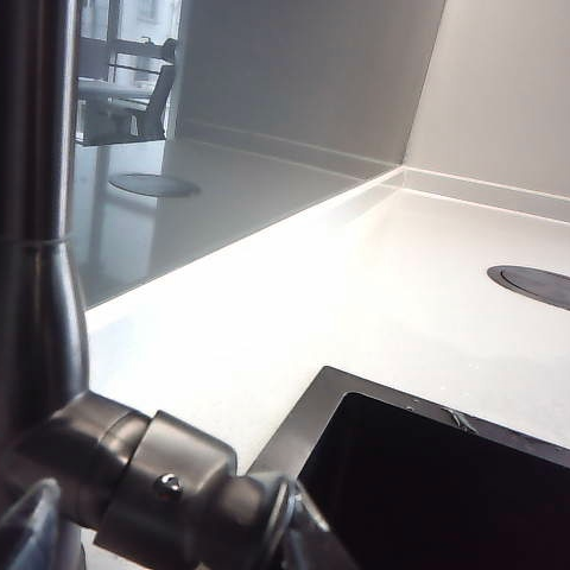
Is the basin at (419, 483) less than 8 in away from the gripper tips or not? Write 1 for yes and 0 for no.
0

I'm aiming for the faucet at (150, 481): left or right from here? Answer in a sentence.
Relative to the end effector, the faucet at (150, 481) falls on the left.

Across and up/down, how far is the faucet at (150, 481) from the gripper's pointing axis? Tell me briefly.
Move the gripper 0.012 m left and 0.044 m down.

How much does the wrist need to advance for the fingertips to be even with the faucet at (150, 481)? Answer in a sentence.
The approach-axis offset between the TCP and the faucet at (150, 481) is 0.043 m.

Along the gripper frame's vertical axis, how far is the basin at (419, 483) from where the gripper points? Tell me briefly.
The gripper should go 0.213 m down.

